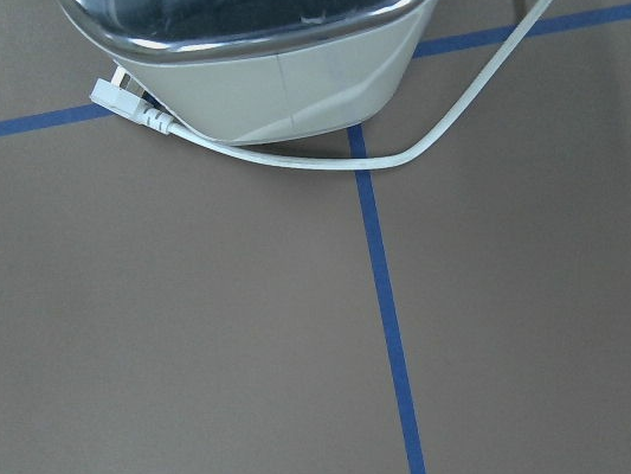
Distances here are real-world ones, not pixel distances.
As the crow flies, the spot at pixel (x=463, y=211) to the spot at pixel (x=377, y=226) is 6 cm.
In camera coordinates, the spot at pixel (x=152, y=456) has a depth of 36 cm.
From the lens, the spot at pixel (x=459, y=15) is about 37 cm away.
